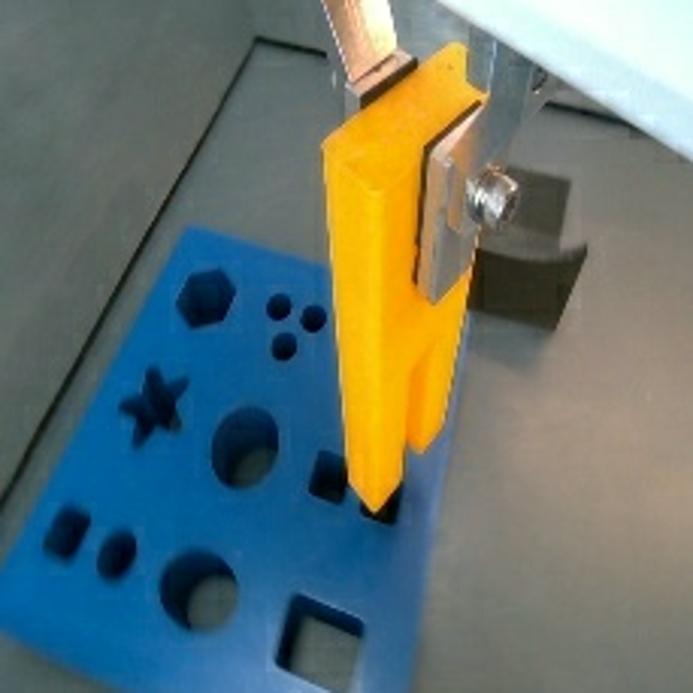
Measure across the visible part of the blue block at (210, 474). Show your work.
True span ≈ 22.8 cm
Edges: (85, 412), (426, 583)
Apparent span = √((426 - 85)² + (583 - 412)²) = 381 px
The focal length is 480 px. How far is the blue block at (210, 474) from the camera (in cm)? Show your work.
Depth = focal length · true span / apparent span = 480 · 22.8 / 381 = 28.7 cm
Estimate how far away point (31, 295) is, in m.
0.35
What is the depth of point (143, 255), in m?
0.42
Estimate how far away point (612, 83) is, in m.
0.07
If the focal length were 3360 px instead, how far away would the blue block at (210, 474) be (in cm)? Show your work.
Depth = focal length · true span / apparent span = 3360 · 22.8 / 381 = 201.1 cm
